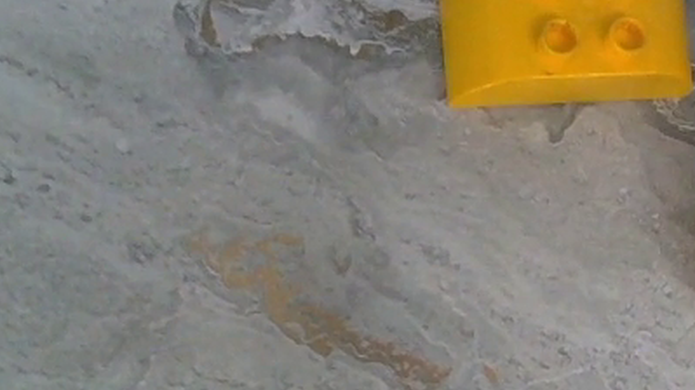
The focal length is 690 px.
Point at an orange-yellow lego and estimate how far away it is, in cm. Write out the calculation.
Position in the image: (542, 25)
Endpoints: (442, 29), (683, 19)
Size in pixels = √((683 − 442)² + (29 − 19)²) = 241 px
Physical size ≈ 5.9 cm
Distance from the camera = focal length × physical size ÷ size in pixels = 690 × 5.9 ÷ 241 = 16.9 cm
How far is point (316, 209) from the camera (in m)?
0.170
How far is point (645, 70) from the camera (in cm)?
16.0
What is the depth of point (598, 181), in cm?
17.7
